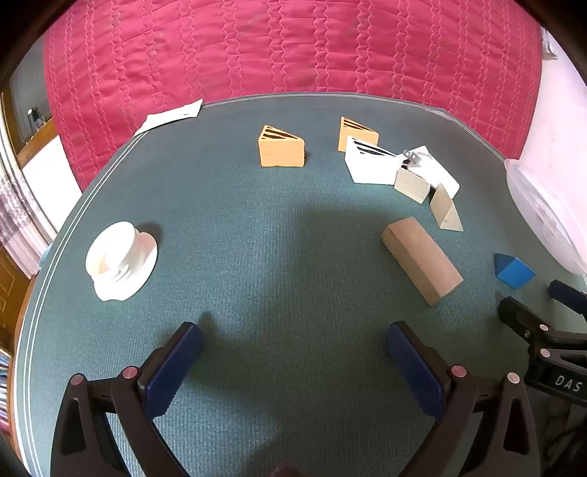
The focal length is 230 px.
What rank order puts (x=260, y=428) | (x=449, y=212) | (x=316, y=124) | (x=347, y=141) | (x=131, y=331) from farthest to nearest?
1. (x=316, y=124)
2. (x=347, y=141)
3. (x=449, y=212)
4. (x=131, y=331)
5. (x=260, y=428)

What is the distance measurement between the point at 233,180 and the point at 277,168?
43mm

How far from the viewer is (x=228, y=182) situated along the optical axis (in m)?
0.191

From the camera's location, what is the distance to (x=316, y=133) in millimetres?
254

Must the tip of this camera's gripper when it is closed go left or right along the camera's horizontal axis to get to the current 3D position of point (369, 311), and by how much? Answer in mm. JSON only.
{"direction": "right", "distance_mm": 41}

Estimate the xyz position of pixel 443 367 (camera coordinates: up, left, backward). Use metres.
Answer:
(-0.040, -0.055, -0.063)

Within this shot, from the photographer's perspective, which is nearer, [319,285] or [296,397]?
[296,397]

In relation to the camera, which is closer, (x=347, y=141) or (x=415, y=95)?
(x=347, y=141)

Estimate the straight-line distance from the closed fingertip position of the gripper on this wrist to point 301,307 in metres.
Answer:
0.015

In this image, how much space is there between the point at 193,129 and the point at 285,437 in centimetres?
39.0

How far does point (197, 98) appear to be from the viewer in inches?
15.85

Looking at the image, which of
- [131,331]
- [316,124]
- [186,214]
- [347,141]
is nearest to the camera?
[131,331]

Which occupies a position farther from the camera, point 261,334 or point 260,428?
point 261,334

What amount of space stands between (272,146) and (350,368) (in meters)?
0.182

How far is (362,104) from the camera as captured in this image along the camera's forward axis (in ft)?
1.179

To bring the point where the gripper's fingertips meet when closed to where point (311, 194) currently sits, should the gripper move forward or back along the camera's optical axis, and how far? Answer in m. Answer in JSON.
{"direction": "forward", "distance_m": 0.046}

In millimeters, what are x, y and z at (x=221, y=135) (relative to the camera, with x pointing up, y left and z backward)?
(166, 99, -264)

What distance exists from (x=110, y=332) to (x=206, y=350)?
7.4 cm

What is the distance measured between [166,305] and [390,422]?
0.455 feet

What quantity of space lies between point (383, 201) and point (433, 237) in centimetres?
5.1

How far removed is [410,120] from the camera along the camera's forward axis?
319 mm

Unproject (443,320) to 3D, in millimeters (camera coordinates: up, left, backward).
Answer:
(-37, -88, -110)

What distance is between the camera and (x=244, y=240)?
0.148 meters

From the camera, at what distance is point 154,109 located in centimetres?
39.3

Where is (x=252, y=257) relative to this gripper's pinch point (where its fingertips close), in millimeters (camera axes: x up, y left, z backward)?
(35, 26, -9)

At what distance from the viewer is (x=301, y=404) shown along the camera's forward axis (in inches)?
3.50

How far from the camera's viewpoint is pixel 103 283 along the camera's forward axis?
112 mm
